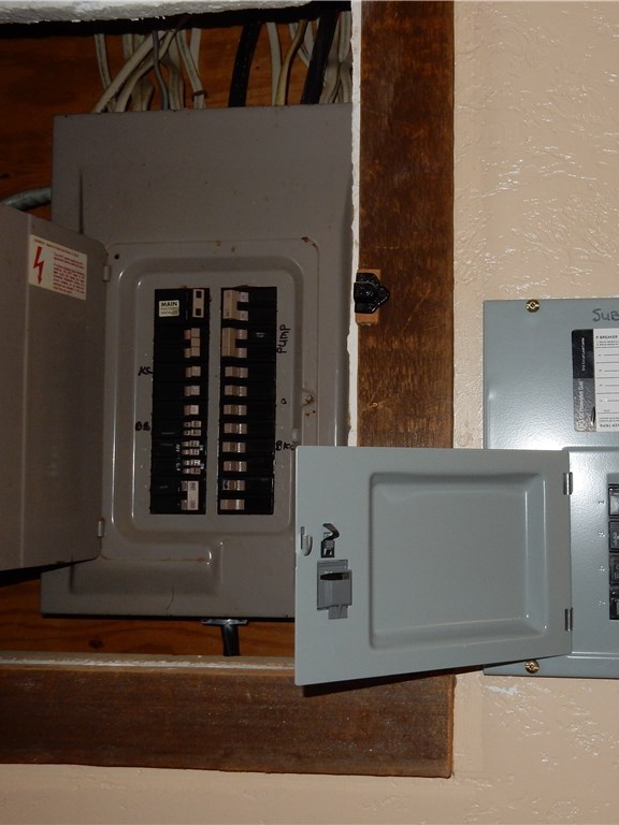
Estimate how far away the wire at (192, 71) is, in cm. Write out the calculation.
Opposite edges: (188, 29), (194, 108)
Actual size ~ 8.8 cm
Size in pixels = sqrt((194 - 188)**2 + (108 - 29)**2) = 79 px
Focal length ~ 950 px
Depth = focal length * actual size / size in pixels = 950 * 8.8 / 79 = 105.8 cm
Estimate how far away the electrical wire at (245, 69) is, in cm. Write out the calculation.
Opposite edges: (253, 20), (235, 107)
Actual size ~ 9.8 cm
Size in pixels = sqrt((253 - 235)**2 + (107 - 20)**2) = 89 px
Depth = focal length * actual size / size in pixels = 950 * 9.8 / 89 = 104.6 cm
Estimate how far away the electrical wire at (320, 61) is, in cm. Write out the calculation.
Opposite edges: (331, 7), (309, 104)
Actual size ~ 10.8 cm
Size in pixels = sqrt((331 - 309)**2 + (104 - 7)**2) = 99 px
Depth = focal length * actual size / size in pixels = 950 * 10.8 / 99 = 103.6 cm
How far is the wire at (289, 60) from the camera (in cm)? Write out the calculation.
Opposite edges: (302, 20), (278, 105)
Actual size ~ 9.6 cm
Size in pixels = sqrt((302 - 278)**2 + (105 - 20)**2) = 88 px
Depth = focal length * actual size / size in pixels = 950 * 9.6 / 88 = 103.6 cm
